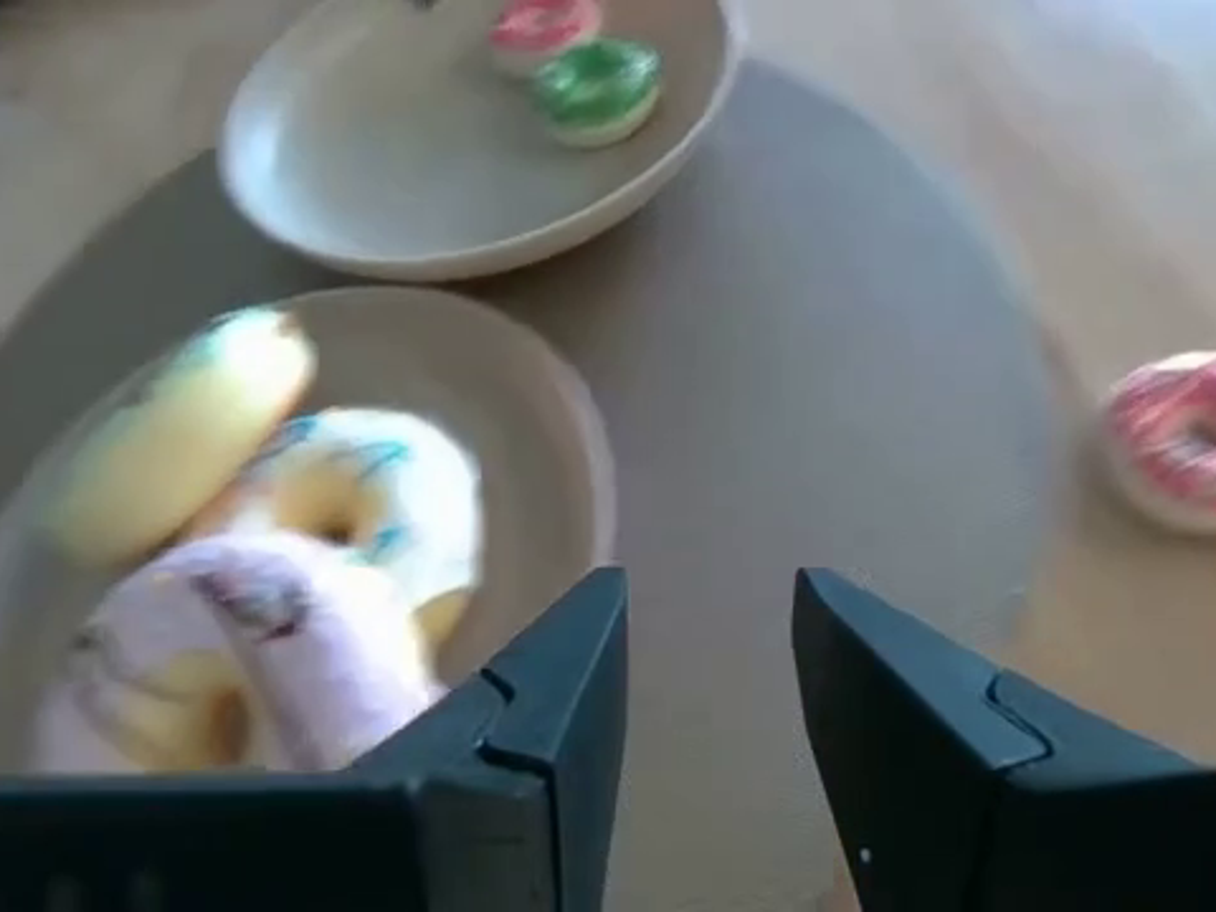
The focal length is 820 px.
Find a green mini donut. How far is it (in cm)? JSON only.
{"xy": [599, 77], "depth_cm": 30.4}
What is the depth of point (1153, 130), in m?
0.28
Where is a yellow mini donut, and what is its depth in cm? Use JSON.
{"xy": [165, 452], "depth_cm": 19.6}
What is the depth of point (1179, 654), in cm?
18.9
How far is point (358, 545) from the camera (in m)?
0.20
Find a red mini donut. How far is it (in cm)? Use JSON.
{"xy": [1214, 447], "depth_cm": 20.0}
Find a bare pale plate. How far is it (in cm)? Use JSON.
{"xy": [396, 168], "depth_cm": 32.3}
